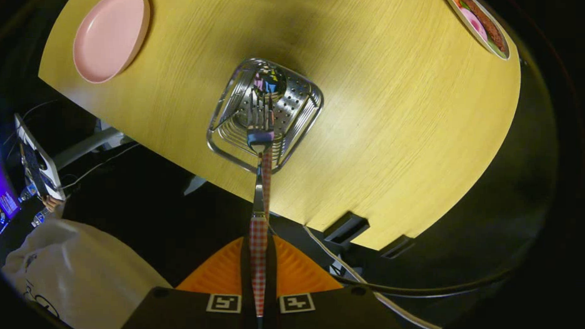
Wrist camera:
Which has the larger distance to the camera, the wooden table near (367, 104) or the point at (334, 174)?
the point at (334, 174)
Work out whether the point at (349, 82) or the point at (345, 223) is the more distant one.
the point at (345, 223)
Could you check if the point at (174, 102) is closer to the camera than 10 centimetres? True or false?
false
Find the depth of the point at (224, 14). Answer in cm. No need to be exact. Say it as you would aloud.
eighteen centimetres
What is the distance between the camera and the point at (202, 72)? Answer in cm. No need to be exact. Say it as you would aloud.
twenty-three centimetres
How far off is the point at (157, 49) from whoever took this picture? Answer in cm. No need to be exact. Say it as you would aloud.
twenty centimetres
